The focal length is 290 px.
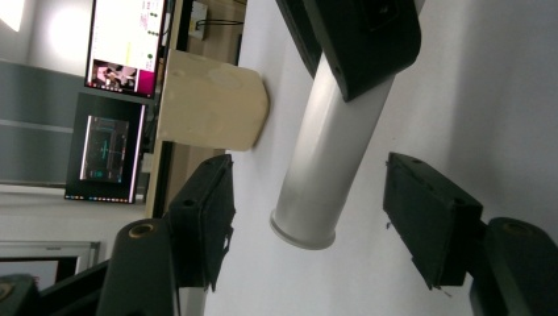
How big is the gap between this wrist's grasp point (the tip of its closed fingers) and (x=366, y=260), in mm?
70

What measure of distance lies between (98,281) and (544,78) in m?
0.137

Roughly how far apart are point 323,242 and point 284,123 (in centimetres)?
18.0

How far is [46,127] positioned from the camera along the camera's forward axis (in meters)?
1.664

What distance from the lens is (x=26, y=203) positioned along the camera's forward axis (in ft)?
4.593

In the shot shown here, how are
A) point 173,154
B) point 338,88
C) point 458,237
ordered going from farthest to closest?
point 173,154
point 338,88
point 458,237

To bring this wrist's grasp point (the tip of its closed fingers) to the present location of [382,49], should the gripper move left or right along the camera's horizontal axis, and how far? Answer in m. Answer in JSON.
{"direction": "right", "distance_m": 0.017}

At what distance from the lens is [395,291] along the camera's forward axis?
13.1cm

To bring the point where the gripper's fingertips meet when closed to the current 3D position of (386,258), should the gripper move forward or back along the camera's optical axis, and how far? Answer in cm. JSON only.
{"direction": "forward", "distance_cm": 2.6}

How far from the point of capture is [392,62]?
0.076 meters

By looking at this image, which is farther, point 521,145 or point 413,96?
point 413,96

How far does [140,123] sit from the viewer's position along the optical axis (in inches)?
67.35

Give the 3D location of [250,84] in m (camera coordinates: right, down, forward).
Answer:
(-0.032, -0.080, 0.313)

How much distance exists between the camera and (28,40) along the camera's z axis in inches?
113.95

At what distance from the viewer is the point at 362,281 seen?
15.2cm

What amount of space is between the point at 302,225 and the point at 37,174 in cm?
212.2

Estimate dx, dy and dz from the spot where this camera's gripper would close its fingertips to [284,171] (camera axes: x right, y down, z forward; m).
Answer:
(-0.005, 0.005, 0.147)

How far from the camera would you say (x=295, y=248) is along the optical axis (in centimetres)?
22.6

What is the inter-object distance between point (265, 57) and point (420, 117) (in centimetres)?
26.4

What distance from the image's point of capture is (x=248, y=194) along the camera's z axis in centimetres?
35.3

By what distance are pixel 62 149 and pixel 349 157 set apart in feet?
6.837

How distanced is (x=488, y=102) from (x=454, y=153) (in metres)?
0.022

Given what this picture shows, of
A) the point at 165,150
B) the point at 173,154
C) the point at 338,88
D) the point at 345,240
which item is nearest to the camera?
the point at 338,88

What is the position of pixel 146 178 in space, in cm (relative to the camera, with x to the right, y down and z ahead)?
(-81.2, 12.5, 174.2)

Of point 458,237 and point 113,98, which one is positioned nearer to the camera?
point 458,237

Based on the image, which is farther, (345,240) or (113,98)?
(113,98)

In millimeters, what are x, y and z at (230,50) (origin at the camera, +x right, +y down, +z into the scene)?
(-258, -570, 1514)
